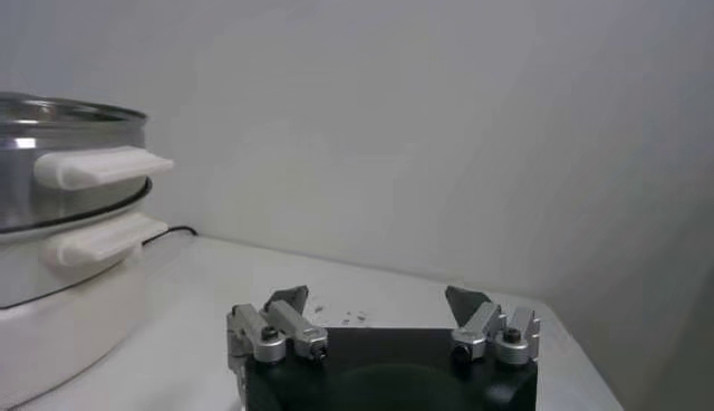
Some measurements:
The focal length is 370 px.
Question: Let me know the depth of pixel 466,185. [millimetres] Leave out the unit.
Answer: 556

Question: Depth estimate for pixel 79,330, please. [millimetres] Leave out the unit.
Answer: 303

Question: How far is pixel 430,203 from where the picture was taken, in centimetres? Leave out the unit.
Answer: 57.3

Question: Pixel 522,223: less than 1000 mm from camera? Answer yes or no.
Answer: yes

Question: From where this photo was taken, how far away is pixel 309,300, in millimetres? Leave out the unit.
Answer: 495

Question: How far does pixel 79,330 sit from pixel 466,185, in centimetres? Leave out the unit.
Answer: 48.6

